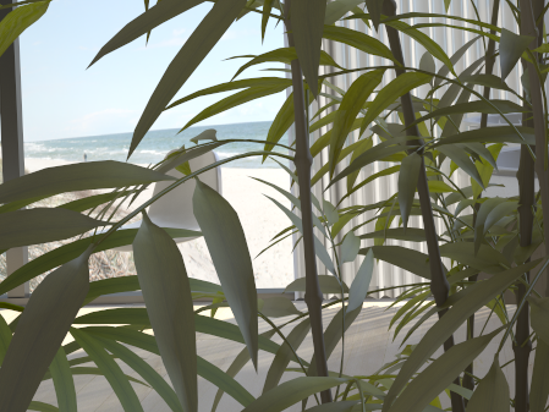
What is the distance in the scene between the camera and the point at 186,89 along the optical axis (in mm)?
14883

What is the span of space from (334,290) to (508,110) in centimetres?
22

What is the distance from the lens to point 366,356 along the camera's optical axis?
148 inches

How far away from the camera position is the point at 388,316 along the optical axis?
169 inches

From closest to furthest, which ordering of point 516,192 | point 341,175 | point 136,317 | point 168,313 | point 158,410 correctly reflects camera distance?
point 168,313, point 341,175, point 136,317, point 516,192, point 158,410

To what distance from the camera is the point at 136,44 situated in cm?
1474

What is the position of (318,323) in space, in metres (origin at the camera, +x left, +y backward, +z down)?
(-0.03, -0.73, 0.08)

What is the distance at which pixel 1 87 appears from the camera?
4718 mm

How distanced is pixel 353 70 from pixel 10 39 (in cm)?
23

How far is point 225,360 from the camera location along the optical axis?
12.6 ft

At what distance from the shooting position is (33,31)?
14448 mm

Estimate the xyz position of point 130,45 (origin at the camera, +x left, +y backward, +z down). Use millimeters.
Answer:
(1961, -14728, -2171)

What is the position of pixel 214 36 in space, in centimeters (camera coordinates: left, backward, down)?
(3, -46, -7)

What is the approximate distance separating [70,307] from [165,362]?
49 mm

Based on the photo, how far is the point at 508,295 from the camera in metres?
1.86

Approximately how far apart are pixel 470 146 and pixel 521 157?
0.27ft

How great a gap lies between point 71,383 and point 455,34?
3.73 metres

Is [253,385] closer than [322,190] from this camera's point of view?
Yes

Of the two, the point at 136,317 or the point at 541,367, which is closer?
the point at 541,367

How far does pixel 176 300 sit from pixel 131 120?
14.5 meters

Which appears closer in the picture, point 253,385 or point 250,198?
point 253,385

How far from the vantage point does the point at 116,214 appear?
1502cm

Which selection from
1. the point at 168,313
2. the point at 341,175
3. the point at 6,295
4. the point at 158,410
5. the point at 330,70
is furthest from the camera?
the point at 6,295
